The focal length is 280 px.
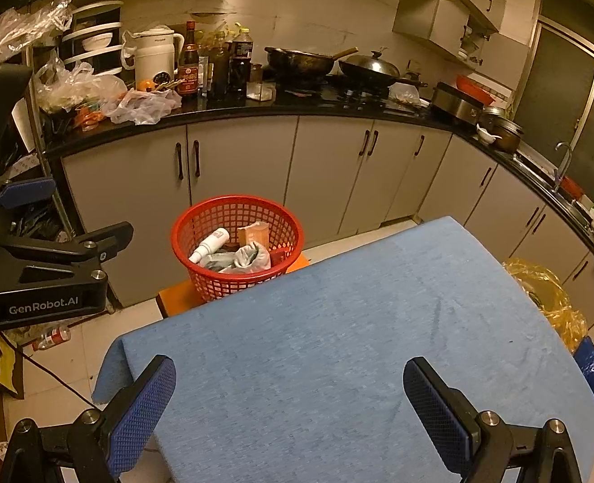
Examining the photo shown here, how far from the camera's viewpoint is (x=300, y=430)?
22.8cm

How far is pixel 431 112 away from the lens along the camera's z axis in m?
1.47

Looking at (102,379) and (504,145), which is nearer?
(102,379)

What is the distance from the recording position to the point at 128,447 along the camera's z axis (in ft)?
0.18

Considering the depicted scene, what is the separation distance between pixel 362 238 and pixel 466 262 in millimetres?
1153

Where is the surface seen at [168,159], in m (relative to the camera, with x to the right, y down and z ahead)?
(-0.386, -0.260, 0.762)

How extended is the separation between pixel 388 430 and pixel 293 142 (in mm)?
937

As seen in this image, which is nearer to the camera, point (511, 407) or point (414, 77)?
point (511, 407)

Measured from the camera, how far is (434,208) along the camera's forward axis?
172.2 cm

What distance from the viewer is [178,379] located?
243 mm

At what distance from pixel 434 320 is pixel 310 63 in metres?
1.05

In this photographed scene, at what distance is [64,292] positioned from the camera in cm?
8.7

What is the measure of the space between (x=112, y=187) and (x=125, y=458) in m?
0.86

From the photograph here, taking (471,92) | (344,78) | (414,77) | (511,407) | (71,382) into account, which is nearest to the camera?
(511,407)

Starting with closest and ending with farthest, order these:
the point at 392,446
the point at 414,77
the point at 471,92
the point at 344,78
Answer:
the point at 392,446, the point at 344,78, the point at 471,92, the point at 414,77

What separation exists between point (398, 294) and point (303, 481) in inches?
11.29

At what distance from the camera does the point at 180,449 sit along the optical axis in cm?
19.0

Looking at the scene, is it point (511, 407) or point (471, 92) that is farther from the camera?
point (471, 92)

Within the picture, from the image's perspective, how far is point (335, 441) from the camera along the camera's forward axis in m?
0.22

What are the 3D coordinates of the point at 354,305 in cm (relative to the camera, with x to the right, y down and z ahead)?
(7.7, 8.4, 35.9)

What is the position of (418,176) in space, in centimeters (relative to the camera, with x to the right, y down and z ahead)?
(73.5, -41.4, 155.8)

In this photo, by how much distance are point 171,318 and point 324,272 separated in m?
0.22

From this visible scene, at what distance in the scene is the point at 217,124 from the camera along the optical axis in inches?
30.58
